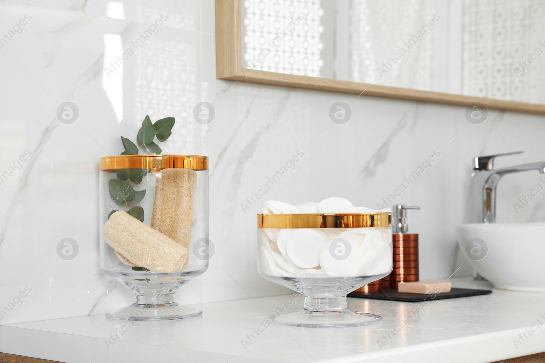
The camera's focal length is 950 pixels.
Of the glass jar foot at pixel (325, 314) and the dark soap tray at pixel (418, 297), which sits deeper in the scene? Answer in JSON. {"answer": "dark soap tray"}
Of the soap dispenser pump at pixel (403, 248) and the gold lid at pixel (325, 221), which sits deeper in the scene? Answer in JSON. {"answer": "soap dispenser pump"}
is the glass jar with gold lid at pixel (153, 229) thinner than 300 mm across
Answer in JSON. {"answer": true}
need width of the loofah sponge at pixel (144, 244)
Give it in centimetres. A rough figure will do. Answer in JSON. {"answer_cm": 6}
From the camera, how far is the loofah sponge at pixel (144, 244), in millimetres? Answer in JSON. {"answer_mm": 1373}
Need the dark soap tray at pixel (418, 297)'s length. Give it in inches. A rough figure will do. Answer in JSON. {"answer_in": 9}
